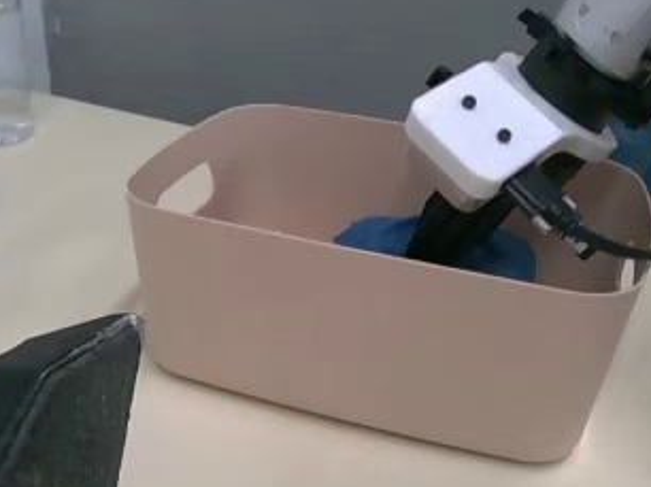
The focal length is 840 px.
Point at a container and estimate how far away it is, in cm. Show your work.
Position in the image: (481, 364)
Edges: (131, 209), (618, 337)
Span in pixels = sqrt((618 - 131)**2 + (337 - 209)**2) = 504 px
Physical span ~ 21.0 cm
Distance from the camera = focal length * physical span / span in pixels = 840 * 21.0 / 504 = 35.0 cm
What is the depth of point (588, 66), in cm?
34.4
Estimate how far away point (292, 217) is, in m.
0.512
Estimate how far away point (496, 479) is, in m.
0.363
